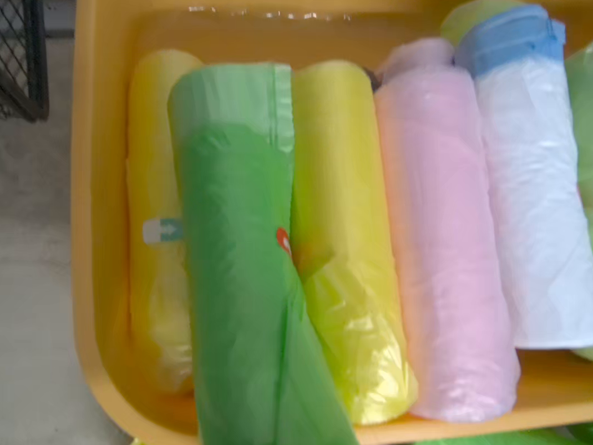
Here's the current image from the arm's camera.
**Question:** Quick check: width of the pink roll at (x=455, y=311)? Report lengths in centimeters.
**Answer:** 4.2

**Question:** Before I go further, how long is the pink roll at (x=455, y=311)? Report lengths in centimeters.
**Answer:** 13.1

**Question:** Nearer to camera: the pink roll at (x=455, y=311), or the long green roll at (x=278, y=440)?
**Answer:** long green roll

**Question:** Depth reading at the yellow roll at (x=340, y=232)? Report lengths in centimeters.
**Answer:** 13.8

